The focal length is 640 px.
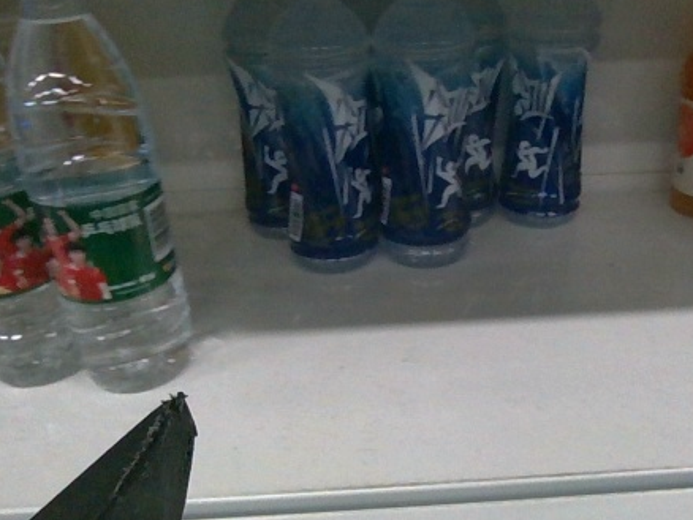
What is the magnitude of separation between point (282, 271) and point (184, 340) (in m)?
0.13

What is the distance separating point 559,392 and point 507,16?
0.925 feet

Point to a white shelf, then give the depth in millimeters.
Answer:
[505,380], 350 millimeters

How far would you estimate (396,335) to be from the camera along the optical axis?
0.40 metres

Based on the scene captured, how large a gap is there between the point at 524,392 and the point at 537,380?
0.01 m

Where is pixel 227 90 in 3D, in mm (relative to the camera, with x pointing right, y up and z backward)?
(-97, 139, -537)

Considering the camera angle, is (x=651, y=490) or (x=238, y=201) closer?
(x=651, y=490)

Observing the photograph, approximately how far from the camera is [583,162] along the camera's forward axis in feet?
1.84

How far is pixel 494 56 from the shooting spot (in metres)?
0.47

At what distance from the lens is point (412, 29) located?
0.41 metres

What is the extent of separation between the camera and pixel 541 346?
1.236 ft

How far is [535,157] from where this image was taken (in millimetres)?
494

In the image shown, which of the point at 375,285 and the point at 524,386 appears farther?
the point at 375,285

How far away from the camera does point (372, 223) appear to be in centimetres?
47.0

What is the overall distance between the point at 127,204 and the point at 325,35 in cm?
17.3

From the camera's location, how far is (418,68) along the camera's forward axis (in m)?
0.41

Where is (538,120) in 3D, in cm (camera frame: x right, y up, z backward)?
(14.7, 10.7, -48.0)

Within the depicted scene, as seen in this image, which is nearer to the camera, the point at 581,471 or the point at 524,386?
the point at 581,471
